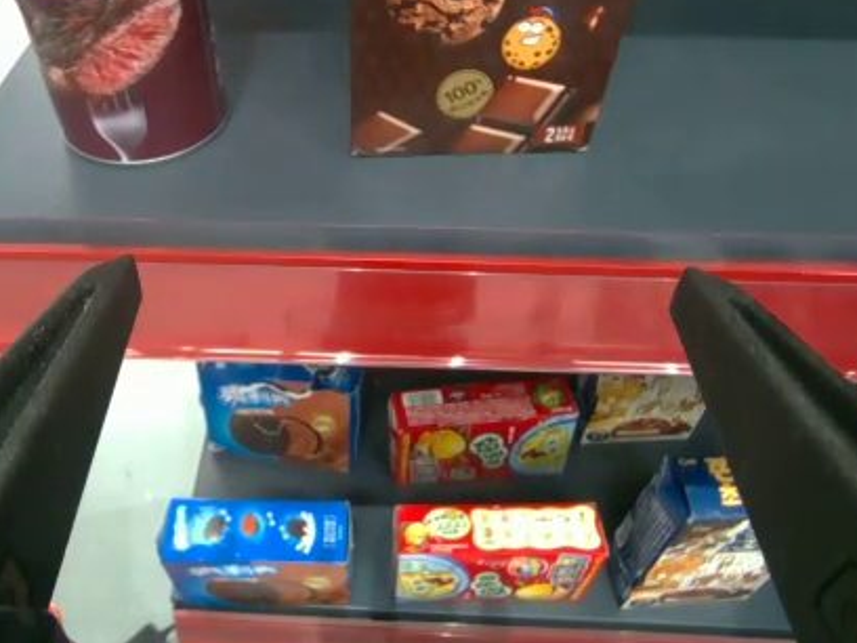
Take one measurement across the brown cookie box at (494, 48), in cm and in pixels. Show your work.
Physical span: about 8.6 cm
Edges: (351, 48), (616, 48)
Apparent span = 616 - 351 = 265 px
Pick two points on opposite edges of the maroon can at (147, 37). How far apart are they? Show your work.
Physical span: about 5.7 cm
Edges: (39, 56), (211, 27)
Apparent span = sqrt((211 - 39)^2 + (56 - 27)^2) = 174 px
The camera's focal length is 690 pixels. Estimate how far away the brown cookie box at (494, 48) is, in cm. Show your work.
Depth = focal length * physical span / apparent span = 690 * 8.6 / 265 = 22.4 cm
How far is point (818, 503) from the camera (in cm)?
8.7
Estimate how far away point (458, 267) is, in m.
0.224
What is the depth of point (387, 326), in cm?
23.7
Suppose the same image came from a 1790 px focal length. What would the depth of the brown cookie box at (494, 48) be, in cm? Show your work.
Depth = focal length * physical span / apparent span = 1790 * 8.6 / 265 = 58.1 cm
